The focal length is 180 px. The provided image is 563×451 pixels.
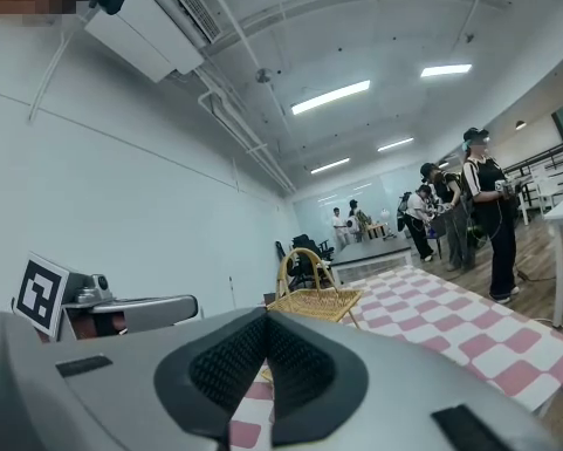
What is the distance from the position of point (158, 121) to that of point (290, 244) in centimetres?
411.6

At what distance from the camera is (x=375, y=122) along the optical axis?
443.2cm

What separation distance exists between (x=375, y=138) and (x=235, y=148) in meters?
4.497

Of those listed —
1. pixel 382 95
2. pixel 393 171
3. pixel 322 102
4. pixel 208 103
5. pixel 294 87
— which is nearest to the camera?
pixel 208 103

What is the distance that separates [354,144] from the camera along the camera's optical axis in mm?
5185

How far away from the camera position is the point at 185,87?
1.725 metres

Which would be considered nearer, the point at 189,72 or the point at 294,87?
the point at 189,72

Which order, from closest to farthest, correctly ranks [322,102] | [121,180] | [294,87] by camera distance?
[121,180], [322,102], [294,87]

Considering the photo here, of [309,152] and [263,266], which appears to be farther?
[309,152]

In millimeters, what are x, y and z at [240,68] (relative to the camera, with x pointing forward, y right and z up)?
(1926, -551, 2224)

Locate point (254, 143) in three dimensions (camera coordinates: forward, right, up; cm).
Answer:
(269.7, -43.4, 135.1)

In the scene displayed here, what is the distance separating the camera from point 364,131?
475.7 centimetres

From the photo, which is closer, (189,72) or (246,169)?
(189,72)

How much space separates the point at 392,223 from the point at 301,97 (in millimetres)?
4393

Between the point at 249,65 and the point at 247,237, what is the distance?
253.2 cm

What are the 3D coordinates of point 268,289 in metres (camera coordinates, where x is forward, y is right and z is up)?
(2.726, -0.198, -1.031)

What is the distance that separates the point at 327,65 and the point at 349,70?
0.514 meters

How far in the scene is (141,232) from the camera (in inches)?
39.83

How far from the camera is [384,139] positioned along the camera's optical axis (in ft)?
15.928

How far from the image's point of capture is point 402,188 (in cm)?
487.1

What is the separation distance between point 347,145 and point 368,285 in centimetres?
548.5

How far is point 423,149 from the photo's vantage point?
445.4cm

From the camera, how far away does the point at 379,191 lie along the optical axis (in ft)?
16.701
